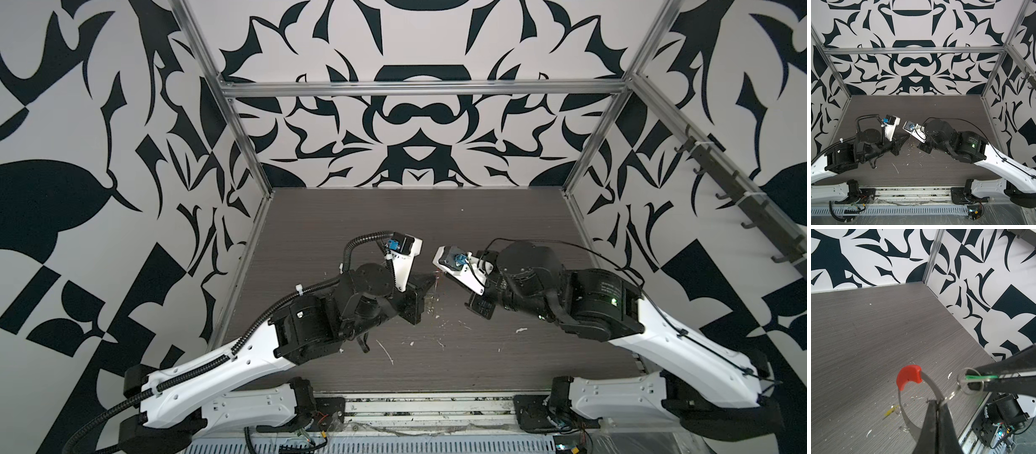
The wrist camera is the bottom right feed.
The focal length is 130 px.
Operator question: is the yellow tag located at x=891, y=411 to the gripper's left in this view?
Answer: Yes.
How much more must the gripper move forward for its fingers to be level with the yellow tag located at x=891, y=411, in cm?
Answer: About 17.7 cm.
